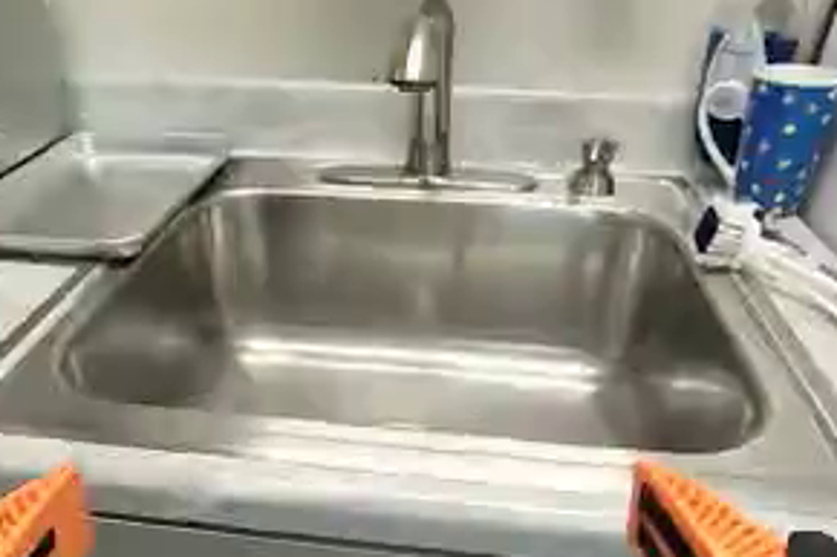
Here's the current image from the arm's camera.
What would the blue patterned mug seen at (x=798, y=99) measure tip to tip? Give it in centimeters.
Approx. 14.4 cm.
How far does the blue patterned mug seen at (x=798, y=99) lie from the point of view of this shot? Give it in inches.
Approx. 26.3 in.
